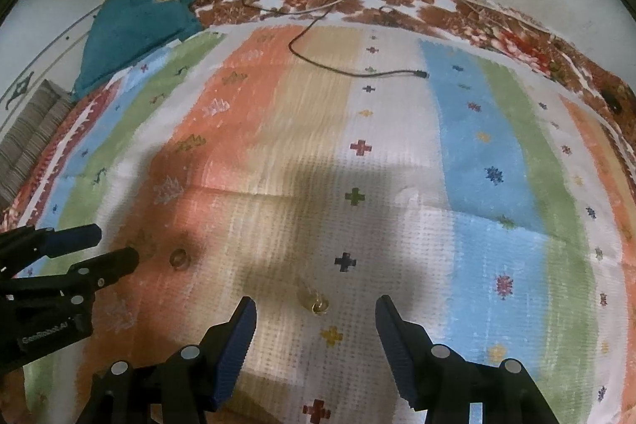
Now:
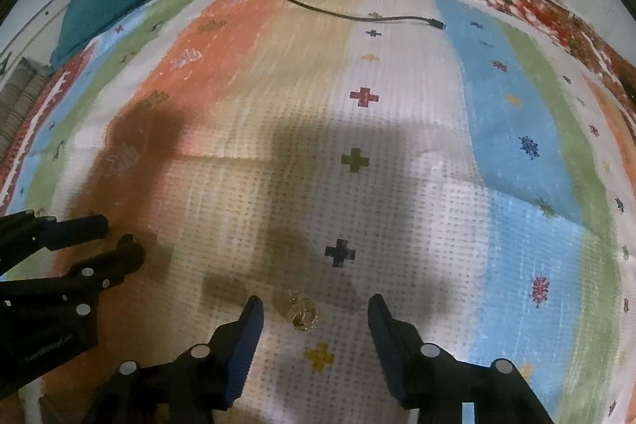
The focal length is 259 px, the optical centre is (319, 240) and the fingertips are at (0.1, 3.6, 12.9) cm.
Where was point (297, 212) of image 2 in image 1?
[313, 235]
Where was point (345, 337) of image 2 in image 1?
[349, 320]
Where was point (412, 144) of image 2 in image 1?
[395, 183]
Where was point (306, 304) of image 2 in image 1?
[321, 297]
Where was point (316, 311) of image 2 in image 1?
[328, 302]
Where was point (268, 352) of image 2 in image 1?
[294, 334]
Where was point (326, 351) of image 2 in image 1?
[336, 331]
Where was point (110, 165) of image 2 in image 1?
[157, 194]
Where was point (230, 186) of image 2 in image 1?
[264, 215]
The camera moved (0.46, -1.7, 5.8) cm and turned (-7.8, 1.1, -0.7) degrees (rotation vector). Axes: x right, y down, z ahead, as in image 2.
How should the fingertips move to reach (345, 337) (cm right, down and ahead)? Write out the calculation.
Same point in image 1: (349, 320)
Lens distortion: small
Without the rotation = (349, 320) rotated by (7.8, -1.1, 0.7) degrees = (342, 283)
Disparity in y = 283 − 337 = -54 px
Pixels from centre = 283 − 240 = 43 px
Depth = (focal length × move down − pixels from centre × move ahead) ÷ disparity = (259 × (-1.7) − 43 × 5.8) ÷ (-54) = (-440.3 − 249.4) ÷ (-54) = -689.7 ÷ (-54) = 12.8 cm
Right of the camera ≈ 1.3 cm
Down from the camera ≈ 5.0 cm
From the fingertips = (right, down, depth) − fingertips = (1.3, 5.0, 12.8) − (0.1, 3.6, 12.9) = (1.2, 1.4, -0.1) cm
If I closed now, would that point be between the fingertips? maybe
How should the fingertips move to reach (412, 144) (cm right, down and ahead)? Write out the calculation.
Same point in image 1: (395, 183)
Lens distortion: too large to triangulate
Estimated depth ≈ 14.8 cm
Right of the camera ≈ 5.8 cm
Down from the camera ≈ -6.1 cm
From the fingertips = (right, down, depth) − fingertips = (5.8, -6.1, 14.8) − (0.1, 3.6, 12.9) = (5.7, -9.7, 1.9) cm
If I closed now, would that point be between the fingertips? no
